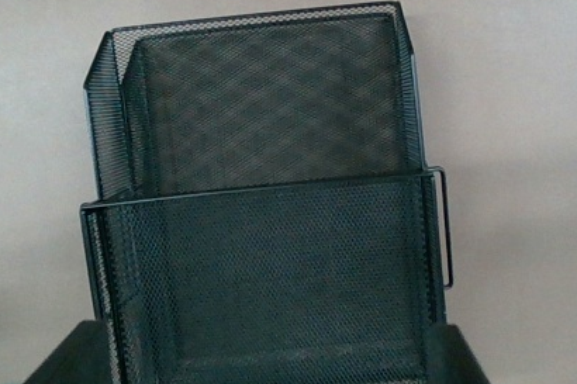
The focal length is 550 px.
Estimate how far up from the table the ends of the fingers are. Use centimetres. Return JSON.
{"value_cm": 36.5}
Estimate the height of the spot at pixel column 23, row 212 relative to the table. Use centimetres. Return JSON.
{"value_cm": 0.0}
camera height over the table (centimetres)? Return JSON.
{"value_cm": 52.4}
